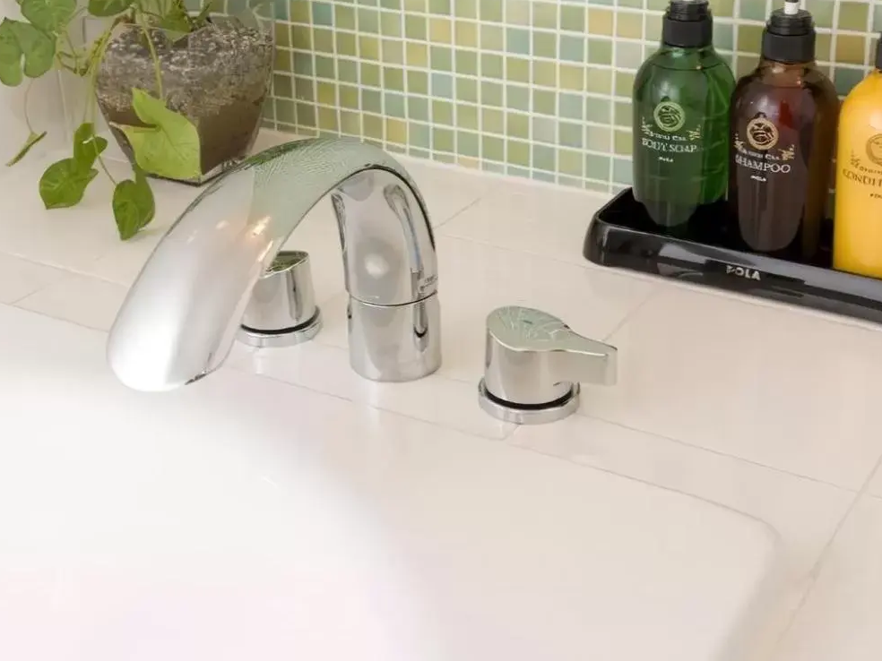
How far from the camera would you say the mottled gray pot seen at (194,83) is in cm? -> 157
From the black plastic tray seen at (765,271), how far is pixel (590,368) in cm? -> 20
Give the depth of the brown pump bottle seen at (784,129) relative to the camera. I need it in cm. -> 136
Could you estimate how far the green pump bottle seen at (682,106) is from the camera in cm? -> 141
Estimate depth: the faucet handle base plate seen at (529,410). I need it in cm. -> 127
100 cm — is the black plastic tray closer than that to the camera? -> no
